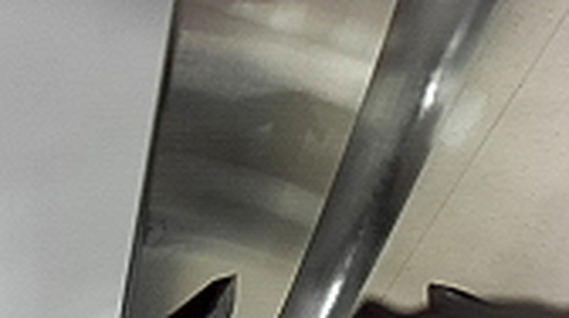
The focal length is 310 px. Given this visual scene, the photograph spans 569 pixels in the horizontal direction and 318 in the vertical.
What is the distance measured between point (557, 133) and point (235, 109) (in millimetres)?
853

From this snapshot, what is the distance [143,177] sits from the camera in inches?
5.68

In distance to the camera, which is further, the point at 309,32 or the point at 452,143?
the point at 452,143

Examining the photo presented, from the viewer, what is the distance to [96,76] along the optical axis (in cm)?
11.5

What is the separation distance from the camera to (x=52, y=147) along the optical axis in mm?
122

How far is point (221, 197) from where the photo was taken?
17.5 cm

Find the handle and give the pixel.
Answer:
(381, 170)

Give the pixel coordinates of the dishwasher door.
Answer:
[238,170]

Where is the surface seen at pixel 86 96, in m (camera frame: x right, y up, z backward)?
(-0.076, 0.024, -0.117)

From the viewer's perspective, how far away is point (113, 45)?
112 mm

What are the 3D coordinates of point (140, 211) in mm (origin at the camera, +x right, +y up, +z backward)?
(-74, -27, -157)

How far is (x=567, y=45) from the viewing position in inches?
25.63

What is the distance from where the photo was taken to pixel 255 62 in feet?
0.455

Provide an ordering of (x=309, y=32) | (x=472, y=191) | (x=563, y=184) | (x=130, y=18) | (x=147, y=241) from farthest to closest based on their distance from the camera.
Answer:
(x=472, y=191)
(x=563, y=184)
(x=147, y=241)
(x=309, y=32)
(x=130, y=18)

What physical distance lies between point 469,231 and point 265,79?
0.915 m

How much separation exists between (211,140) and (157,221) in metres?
0.062

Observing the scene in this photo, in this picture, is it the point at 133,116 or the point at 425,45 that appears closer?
the point at 133,116

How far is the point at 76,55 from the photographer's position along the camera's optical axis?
110mm

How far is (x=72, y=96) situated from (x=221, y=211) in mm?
95
